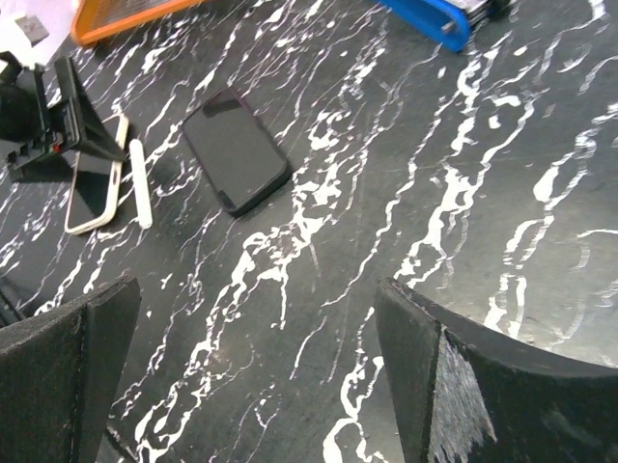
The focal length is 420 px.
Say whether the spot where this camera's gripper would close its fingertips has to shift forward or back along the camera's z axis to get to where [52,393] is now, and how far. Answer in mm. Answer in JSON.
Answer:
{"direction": "back", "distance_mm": 62}

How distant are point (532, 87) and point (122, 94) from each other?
0.478 metres

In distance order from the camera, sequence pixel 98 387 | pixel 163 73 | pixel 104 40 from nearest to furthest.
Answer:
pixel 98 387 < pixel 163 73 < pixel 104 40

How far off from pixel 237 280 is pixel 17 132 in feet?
0.846

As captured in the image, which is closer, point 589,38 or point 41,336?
point 41,336

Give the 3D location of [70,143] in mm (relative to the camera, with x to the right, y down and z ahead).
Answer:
(-235, -87, 393)

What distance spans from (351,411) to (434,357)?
21.2 centimetres

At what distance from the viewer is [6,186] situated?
57.4cm

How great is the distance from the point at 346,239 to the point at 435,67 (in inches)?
6.75

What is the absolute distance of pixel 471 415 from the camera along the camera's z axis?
0.260 ft

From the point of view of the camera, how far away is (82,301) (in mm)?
108

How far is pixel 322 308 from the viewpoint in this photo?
323mm

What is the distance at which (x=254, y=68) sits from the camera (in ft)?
1.511

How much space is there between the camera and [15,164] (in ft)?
1.353

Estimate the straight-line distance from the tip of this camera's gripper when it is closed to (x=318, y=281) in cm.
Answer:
18.8

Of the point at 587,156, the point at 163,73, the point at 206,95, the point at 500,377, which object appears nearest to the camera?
the point at 500,377

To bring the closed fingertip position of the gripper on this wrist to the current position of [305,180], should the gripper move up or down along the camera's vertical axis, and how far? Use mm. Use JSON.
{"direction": "up", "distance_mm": 64}

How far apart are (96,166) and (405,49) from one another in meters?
0.376

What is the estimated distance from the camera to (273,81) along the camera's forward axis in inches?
17.35

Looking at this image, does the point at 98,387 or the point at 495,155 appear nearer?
the point at 98,387

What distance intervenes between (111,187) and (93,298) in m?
0.403

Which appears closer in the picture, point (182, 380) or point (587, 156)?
point (587, 156)

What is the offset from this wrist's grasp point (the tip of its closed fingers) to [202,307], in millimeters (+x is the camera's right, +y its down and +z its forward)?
(-75, 48, 216)

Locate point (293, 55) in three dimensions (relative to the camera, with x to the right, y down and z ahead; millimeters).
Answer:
(-18, -187, 445)

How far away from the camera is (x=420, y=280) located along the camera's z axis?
0.304 meters

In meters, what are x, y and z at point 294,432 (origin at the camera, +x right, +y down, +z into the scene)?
(-0.010, 0.143, 0.294)

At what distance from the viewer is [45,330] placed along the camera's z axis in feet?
0.285
